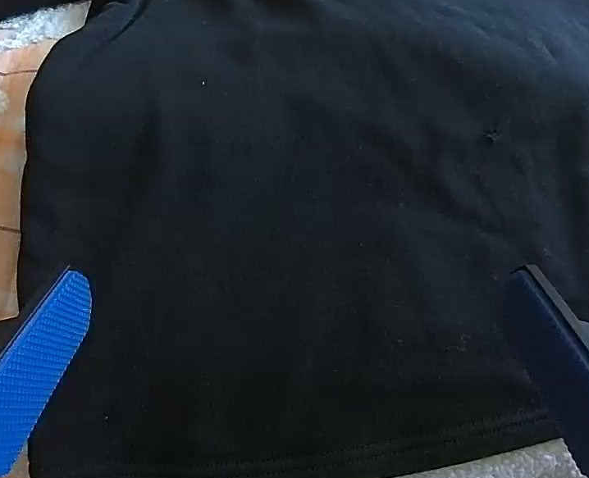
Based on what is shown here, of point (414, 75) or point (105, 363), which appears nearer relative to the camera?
point (105, 363)

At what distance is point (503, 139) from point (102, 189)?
0.543 feet

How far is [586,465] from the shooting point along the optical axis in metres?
0.072

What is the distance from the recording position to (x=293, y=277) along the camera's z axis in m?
0.182

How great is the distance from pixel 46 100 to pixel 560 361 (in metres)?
0.181

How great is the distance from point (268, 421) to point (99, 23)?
0.177 m

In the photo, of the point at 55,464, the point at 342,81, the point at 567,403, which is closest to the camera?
the point at 567,403

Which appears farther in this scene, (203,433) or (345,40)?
(345,40)

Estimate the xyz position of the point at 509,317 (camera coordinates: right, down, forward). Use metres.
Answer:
(0.049, 0.020, 0.108)

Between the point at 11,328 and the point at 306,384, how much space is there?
0.114 metres

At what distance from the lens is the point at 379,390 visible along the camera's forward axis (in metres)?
0.180

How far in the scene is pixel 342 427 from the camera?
7.05 inches

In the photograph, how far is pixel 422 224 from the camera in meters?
0.193

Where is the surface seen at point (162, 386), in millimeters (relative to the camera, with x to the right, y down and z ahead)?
(-46, 54, 170)

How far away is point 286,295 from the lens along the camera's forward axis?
181 mm

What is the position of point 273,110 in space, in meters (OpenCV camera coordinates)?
(-0.008, -0.050, 0.193)

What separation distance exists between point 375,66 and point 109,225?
0.127m

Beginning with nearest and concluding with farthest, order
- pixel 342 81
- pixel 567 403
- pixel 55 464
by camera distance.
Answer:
pixel 567 403, pixel 55 464, pixel 342 81

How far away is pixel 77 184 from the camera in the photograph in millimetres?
170

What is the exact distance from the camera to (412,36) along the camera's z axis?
0.694 feet

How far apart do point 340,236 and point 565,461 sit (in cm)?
16.1

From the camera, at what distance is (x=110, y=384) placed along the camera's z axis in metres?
0.166

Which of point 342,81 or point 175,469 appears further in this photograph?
point 342,81
